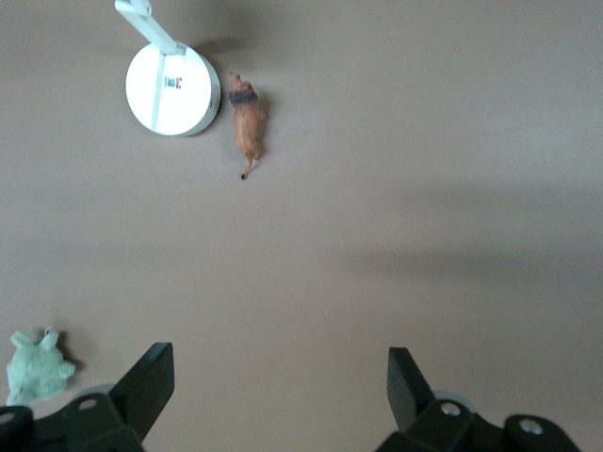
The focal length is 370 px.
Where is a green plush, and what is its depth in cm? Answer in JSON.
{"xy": [37, 367], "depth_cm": 56.7}
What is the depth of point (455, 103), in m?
0.47
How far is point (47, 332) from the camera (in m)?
0.59
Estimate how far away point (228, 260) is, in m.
0.54
